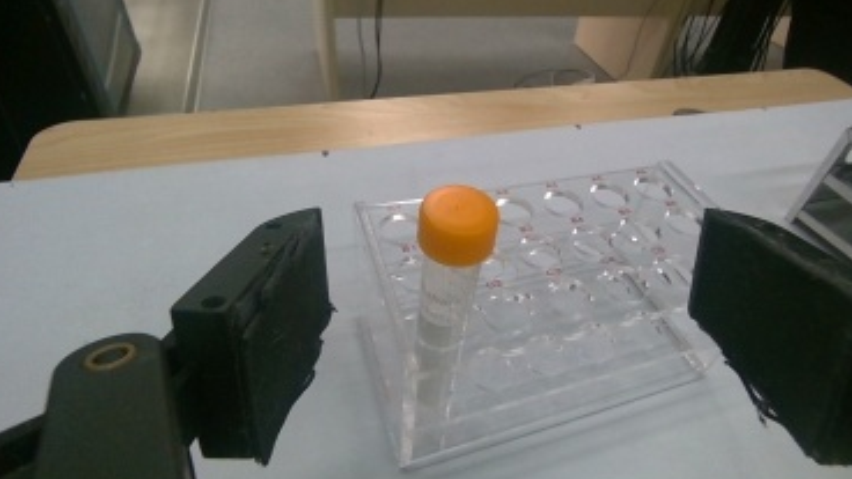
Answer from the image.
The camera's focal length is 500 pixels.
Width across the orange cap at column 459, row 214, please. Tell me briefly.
The physical width of the orange cap at column 459, row 214 comes out to 19mm.

